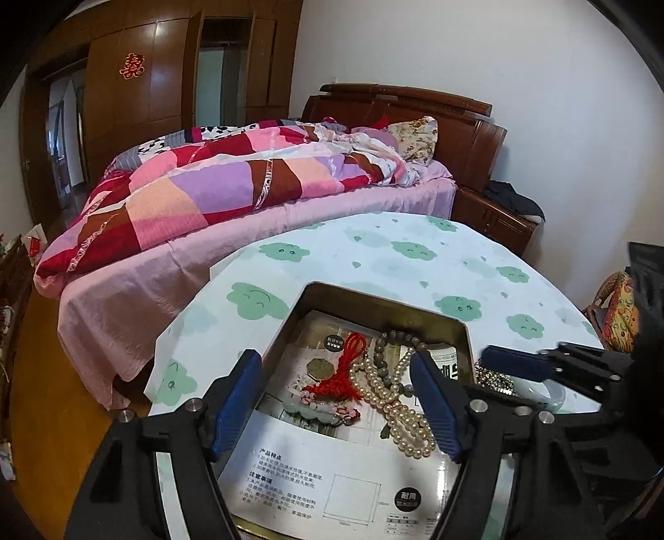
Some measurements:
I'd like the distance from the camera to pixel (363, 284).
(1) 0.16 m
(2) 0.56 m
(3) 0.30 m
(3)
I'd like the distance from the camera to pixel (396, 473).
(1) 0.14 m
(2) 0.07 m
(1)
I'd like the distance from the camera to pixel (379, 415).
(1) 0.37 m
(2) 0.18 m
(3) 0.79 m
(2)
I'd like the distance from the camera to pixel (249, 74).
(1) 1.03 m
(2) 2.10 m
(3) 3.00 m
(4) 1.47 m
(2)
